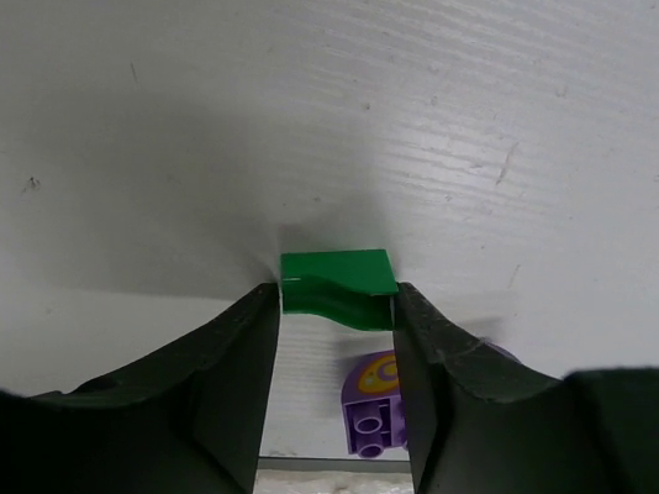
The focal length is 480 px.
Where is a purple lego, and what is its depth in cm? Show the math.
Position in the image: (373, 405)
Endpoints: (365, 356), (379, 455)
Size in the image = √((379 - 365)² + (455 - 356)²) = 100 px
Actual size ≈ 3.5 cm
Distance from the camera = focal length × actual size / size in the image = 480 × 3.5 / 100 = 16.8 cm
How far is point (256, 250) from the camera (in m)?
0.139
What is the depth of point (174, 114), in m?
0.114
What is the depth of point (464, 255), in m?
0.151
